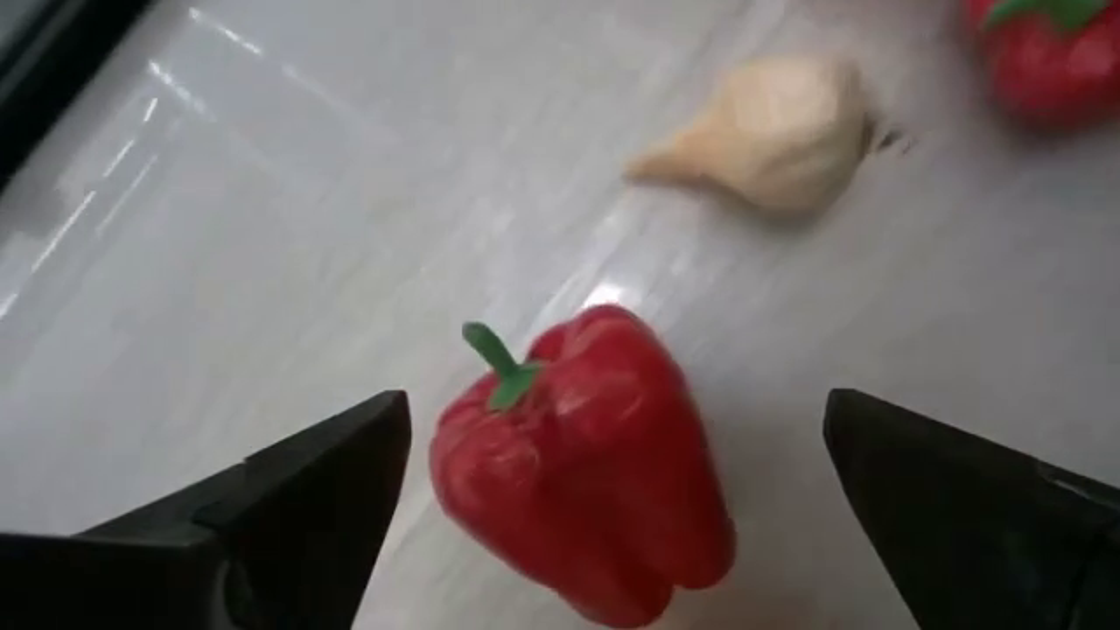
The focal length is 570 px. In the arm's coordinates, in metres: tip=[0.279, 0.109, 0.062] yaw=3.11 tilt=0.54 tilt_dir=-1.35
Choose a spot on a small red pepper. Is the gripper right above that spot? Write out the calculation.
Small red pepper: at (587, 464)
Where the gripper would land: (620, 419)
Offset right in the image ≈ -0.008 m
Offset up in the image ≈ -0.009 m
Image right, in the arm's axes = (cos(yaw), sin(yaw)) = (cos(3.11), sin(3.11)) = (-1.000, 0.032)
Image up, in the arm's axes = (-sin(yaw), cos(yaw)) = (-0.032, -1.000)
Move = offset right * image right + offset up * image up = -0.008 * (-1.000, 0.032) + (-0.009) * (-0.032, -1.000) = (0.008, 0.009) m
New position = tip + move = (0.279, 0.109) + (0.008, 0.009) = (0.287, 0.118) m
Length of the move = sqrt(0.008^2 + 0.009^2) = 0.012 m
Lined up (within 0.02 m)? 0.012 < 0.02, so yes
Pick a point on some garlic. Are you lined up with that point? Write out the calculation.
Garlic: at (769, 130)
Where the gripper would land: (620, 419)
Offset right in the image ≈ 0.040 m
Offset up in the image ≈ 0.077 m
Image right, in the arm's axes = (cos(yaw), sin(yaw)) = (cos(3.11), sin(3.11)) = (-1.000, 0.032)
Image up, in the arm's axes = (-sin(yaw), cos(yaw)) = (-0.032, -1.000)
Move = offset right * image right + offset up * image up = 0.040 * (-1.000, 0.032) + 0.077 * (-0.032, -1.000) = (-0.042, -0.076) m
New position = tip + move = (0.279, 0.109) + (-0.042, -0.076) = (0.237, 0.033) m
Length of the move = sqrt((-0.042)^2 + (-0.076)^2) = 0.087 m
Lined up (within 0.02 m)? 0.087 >= 0.02, so no
